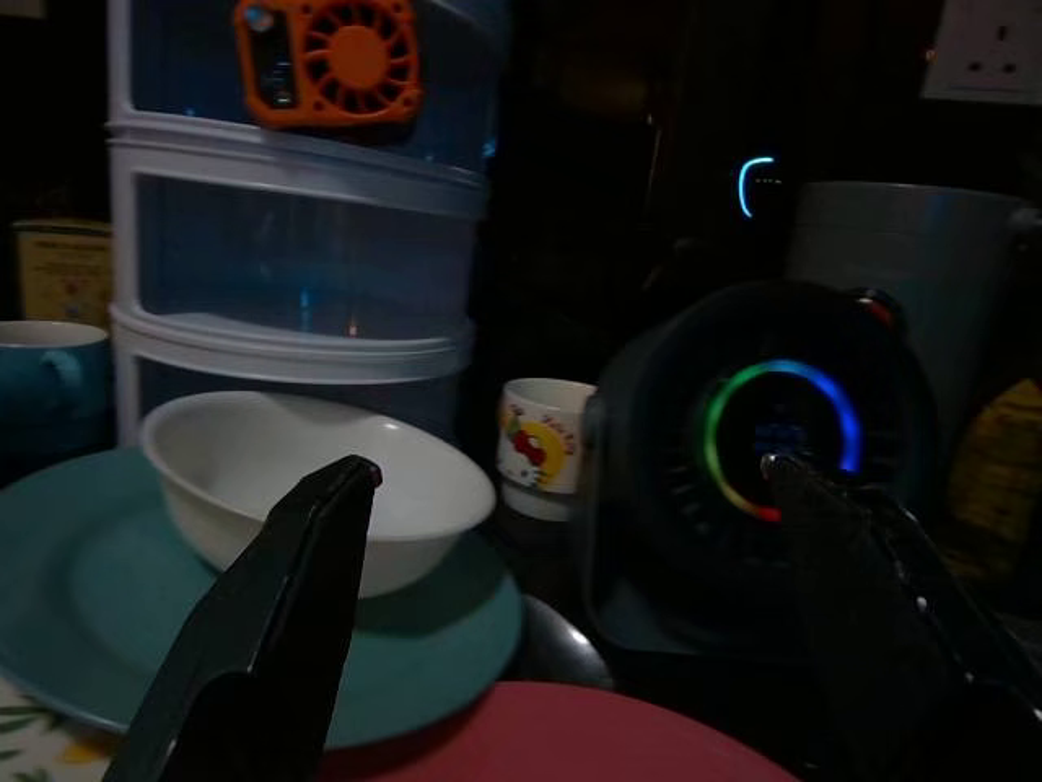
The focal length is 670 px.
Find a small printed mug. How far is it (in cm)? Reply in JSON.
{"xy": [541, 408], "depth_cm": 43.8}
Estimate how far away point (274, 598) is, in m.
0.072
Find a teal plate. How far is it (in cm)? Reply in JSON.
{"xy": [103, 582], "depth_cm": 24.3}
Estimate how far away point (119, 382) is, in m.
0.389
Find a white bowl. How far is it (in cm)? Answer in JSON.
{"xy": [230, 452], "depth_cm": 32.8}
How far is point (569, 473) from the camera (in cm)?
44.2
